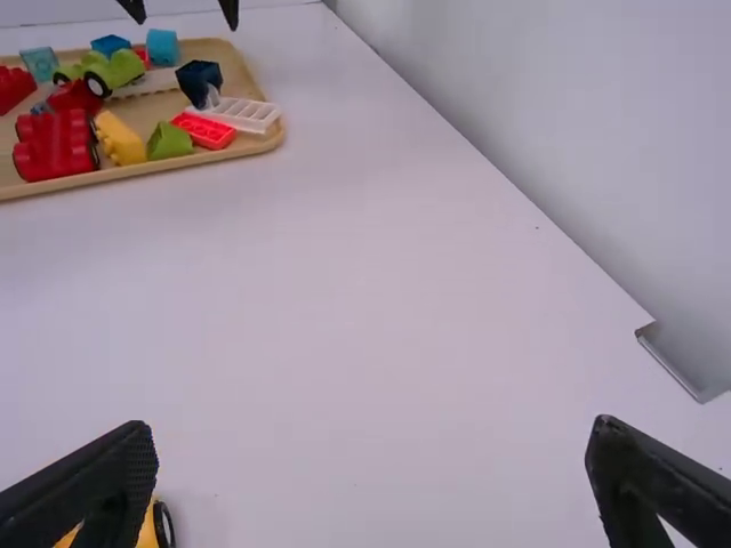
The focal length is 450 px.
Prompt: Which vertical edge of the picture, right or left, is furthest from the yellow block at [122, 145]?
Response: right

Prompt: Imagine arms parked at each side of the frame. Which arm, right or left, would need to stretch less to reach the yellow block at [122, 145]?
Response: left

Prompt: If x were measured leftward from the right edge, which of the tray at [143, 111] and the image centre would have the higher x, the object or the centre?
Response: the object

